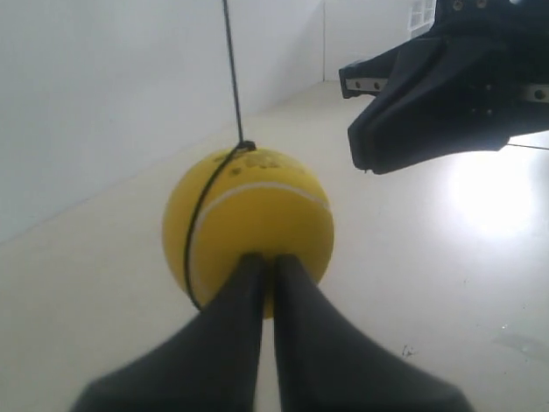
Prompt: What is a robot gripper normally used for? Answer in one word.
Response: Grasping

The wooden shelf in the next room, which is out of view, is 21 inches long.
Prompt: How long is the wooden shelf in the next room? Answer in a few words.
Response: 21 inches

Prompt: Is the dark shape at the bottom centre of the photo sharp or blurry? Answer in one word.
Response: Blurry

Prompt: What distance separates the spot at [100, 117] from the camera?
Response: 0.617m.

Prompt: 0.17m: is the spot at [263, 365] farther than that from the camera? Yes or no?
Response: Yes.

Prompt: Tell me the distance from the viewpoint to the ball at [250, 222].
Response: 0.126m.

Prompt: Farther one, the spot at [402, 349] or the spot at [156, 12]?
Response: The spot at [156, 12].

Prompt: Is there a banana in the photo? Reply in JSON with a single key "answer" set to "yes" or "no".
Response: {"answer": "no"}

